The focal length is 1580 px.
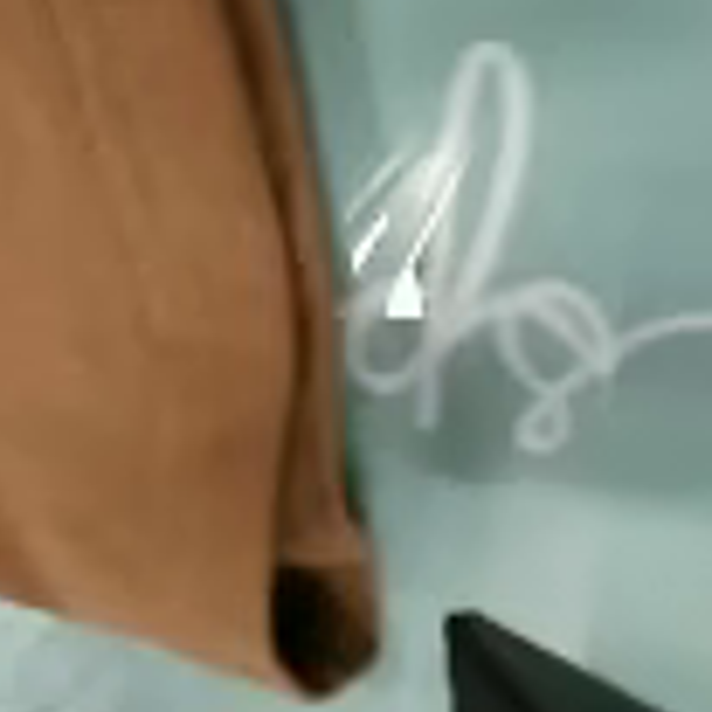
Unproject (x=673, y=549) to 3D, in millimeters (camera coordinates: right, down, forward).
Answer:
(35, 22, 185)

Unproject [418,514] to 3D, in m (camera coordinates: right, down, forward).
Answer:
(0.008, 0.020, 0.201)

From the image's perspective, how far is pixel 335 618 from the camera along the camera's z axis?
0.218 metres

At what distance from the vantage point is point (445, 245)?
17.1 cm

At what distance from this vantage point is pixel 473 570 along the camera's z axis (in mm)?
203

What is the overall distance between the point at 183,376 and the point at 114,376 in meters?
0.011

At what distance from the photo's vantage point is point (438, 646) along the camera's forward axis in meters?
0.217

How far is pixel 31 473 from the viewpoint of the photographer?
0.222 meters

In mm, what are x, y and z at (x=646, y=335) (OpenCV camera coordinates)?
(29, -2, 167)

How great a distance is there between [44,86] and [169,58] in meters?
0.018

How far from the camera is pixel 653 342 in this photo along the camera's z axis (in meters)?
0.167

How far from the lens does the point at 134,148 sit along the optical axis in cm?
17.5

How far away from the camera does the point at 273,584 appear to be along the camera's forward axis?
218mm

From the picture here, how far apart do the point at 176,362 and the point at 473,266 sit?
4.2 cm

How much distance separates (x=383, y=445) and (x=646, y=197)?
0.175 feet

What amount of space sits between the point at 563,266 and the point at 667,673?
0.198ft

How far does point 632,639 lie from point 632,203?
0.064 metres

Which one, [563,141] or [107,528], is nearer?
[563,141]

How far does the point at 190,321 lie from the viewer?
18.8cm
